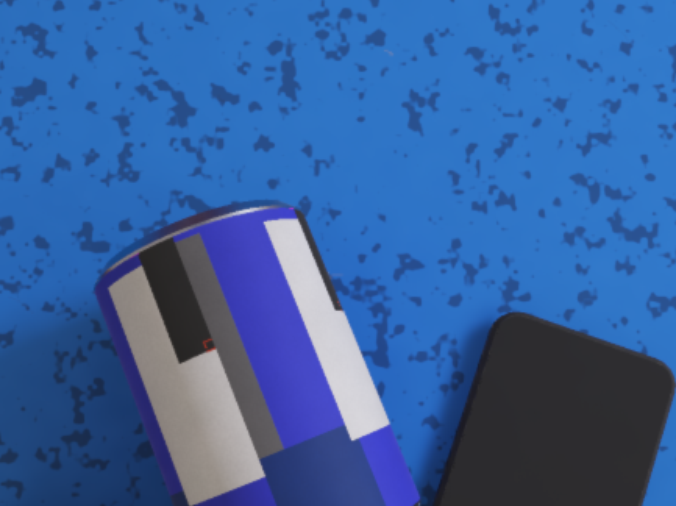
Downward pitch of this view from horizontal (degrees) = 78 degrees
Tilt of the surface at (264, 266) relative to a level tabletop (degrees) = 28 degrees
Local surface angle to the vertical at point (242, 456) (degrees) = 78 degrees
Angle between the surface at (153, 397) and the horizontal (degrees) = 50 degrees
